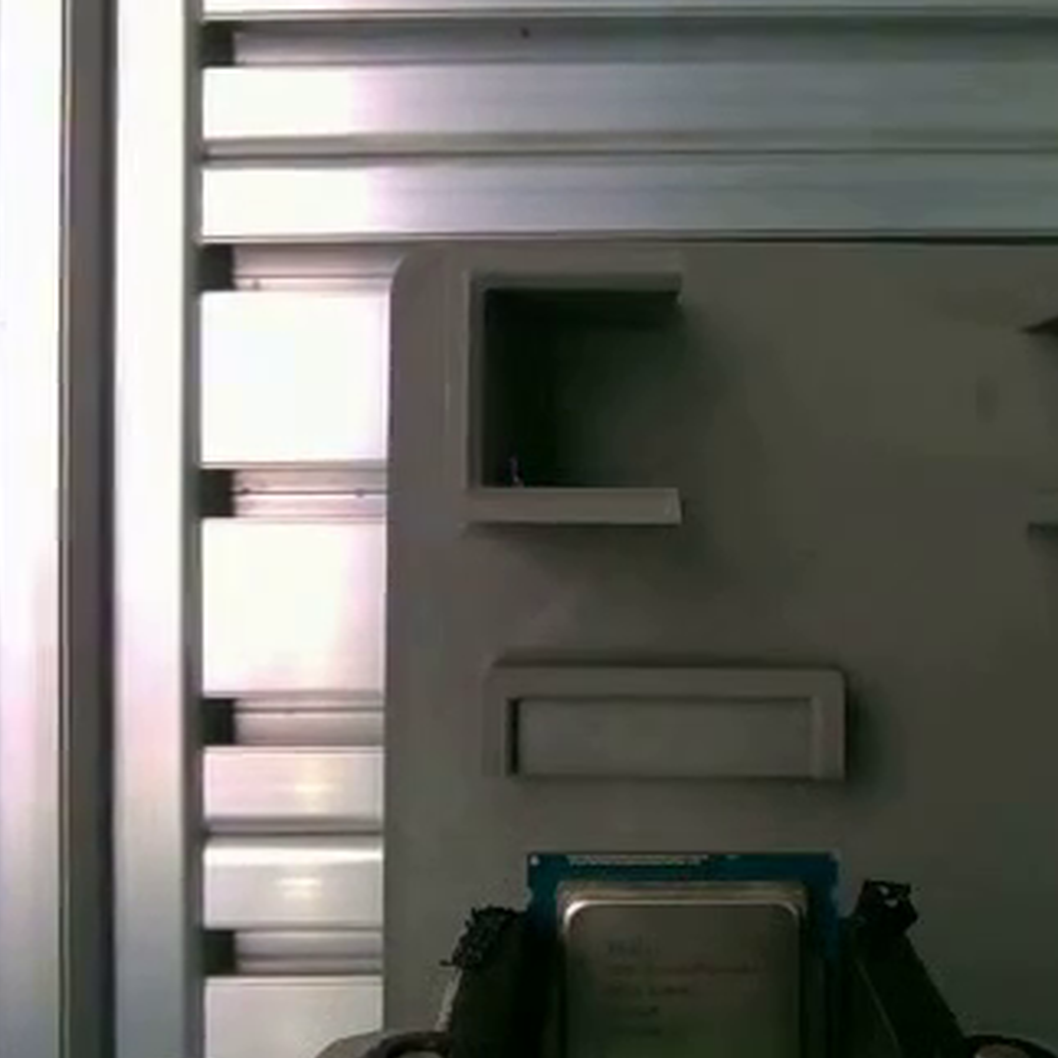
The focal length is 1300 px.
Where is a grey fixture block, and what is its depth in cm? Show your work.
Position in the image: (561, 722)
Opposite edges: (489, 722), (843, 722)
Apparent size = 843 − 489 = 354 px
True size ≈ 5.7 cm
Distance = focal length × true size ÷ apparent size = 1300 × 5.7 ÷ 354 = 20.9 cm
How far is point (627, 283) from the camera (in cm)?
18.9
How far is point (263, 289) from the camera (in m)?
0.23
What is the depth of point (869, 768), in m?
0.22
